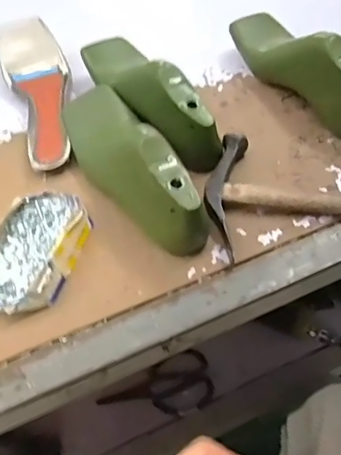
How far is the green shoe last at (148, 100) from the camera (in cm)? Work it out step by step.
Opposite edges: (88, 44), (217, 164)
Actual size parallel to the image plane ≈ 20.2 cm
Size in pixels = sqrt((217 - 88)^2 + (164 - 44)^2) = 176 px
Focal length ≈ 490 px
Distance from the camera = focal length * actual size / size in pixels = 490 * 20.2 / 176 = 56.2 cm
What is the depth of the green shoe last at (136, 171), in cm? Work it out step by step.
Opposite edges: (68, 102), (208, 237)
Actual size parallel to the image plane ≈ 19.6 cm
Size in pixels = sqrt((208 - 68)^2 + (237 - 102)^2) = 194 px
Distance from the camera = focal length * actual size / size in pixels = 490 * 19.6 / 194 = 49.5 cm
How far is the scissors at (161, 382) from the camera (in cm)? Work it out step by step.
Opposite edges: (97, 405), (205, 356)
Actual size parallel to the image plane ≈ 19.0 cm
Size in pixels = sqrt((205 - 97)^2 + (405 - 356)^2) = 119 px
Distance from the camera = focal length * actual size / size in pixels = 490 * 19.0 / 119 = 78.2 cm
